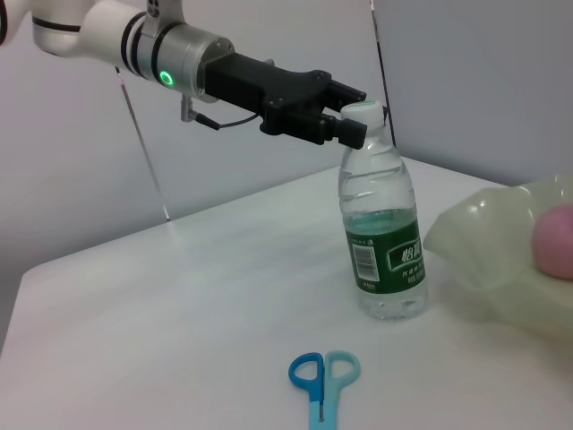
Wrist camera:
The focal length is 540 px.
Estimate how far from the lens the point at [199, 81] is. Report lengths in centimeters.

44.3 cm

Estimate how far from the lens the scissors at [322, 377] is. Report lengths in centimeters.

39.8 cm

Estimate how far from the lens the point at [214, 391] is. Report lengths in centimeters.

41.8 cm

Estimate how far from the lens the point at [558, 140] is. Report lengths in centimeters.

59.2 cm

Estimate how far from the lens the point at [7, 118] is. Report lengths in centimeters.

75.0 cm

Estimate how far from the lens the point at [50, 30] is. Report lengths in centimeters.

47.4 cm

